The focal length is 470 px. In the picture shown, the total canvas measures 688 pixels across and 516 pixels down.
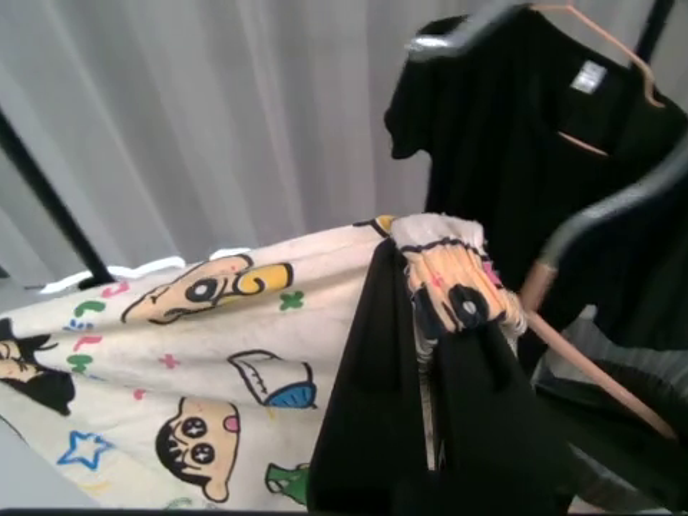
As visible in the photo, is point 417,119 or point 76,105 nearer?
point 417,119

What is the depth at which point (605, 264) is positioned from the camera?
562mm

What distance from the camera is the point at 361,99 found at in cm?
129.5

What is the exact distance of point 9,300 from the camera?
1.620 m

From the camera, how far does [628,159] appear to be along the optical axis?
479mm

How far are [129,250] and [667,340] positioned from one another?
1.557 metres

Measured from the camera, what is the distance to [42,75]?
45.27 inches

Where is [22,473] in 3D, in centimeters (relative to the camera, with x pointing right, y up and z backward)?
(-82.3, -55.4, -123.3)

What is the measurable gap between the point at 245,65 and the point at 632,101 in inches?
38.53

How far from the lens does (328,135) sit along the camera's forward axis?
138.7cm

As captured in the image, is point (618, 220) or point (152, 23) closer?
point (618, 220)

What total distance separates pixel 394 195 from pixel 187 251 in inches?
28.76

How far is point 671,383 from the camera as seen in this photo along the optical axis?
3.486 feet

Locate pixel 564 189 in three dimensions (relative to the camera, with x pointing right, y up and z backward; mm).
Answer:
(271, 83, -556)

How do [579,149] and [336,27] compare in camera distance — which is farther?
[336,27]

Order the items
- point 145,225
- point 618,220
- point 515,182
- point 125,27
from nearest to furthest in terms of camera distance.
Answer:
point 618,220
point 515,182
point 125,27
point 145,225

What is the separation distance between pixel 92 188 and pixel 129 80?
1.248 feet

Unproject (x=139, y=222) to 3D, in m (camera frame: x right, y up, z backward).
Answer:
(-0.647, 0.111, -1.526)

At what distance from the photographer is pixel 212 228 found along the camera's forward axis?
5.346 feet

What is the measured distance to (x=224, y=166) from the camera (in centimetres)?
143.2

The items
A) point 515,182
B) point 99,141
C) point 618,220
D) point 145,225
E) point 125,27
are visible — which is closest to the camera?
point 618,220

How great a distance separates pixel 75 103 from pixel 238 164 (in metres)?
0.435

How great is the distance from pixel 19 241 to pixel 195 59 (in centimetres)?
84.8
